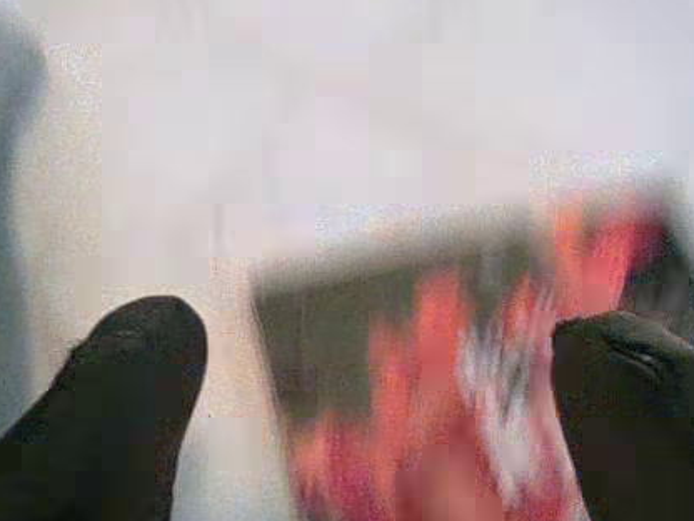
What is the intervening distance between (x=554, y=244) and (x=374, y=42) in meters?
0.11

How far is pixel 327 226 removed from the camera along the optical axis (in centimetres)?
22.3

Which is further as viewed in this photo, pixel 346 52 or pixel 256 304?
pixel 346 52

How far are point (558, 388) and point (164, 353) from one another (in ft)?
0.19

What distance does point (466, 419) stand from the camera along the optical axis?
0.19m

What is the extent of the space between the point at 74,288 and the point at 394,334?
0.325 ft

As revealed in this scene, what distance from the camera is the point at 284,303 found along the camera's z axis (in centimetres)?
20.5

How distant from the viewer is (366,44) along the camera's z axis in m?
0.27

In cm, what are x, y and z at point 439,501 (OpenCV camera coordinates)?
(2.4, 6.3, 17.5)

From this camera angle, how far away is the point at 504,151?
0.24 meters

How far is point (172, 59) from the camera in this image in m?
0.26

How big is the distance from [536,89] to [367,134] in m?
0.07

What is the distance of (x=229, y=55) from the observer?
264 millimetres

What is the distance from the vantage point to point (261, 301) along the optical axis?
0.20 meters

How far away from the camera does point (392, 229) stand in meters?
0.22

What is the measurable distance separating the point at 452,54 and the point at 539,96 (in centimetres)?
3.8

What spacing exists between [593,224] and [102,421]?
192 millimetres

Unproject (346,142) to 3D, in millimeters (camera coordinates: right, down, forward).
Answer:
(-1, -42, 244)

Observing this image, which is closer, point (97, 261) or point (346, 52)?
point (97, 261)

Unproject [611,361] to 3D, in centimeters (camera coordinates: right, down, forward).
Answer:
(3.3, 1.3, 8.4)
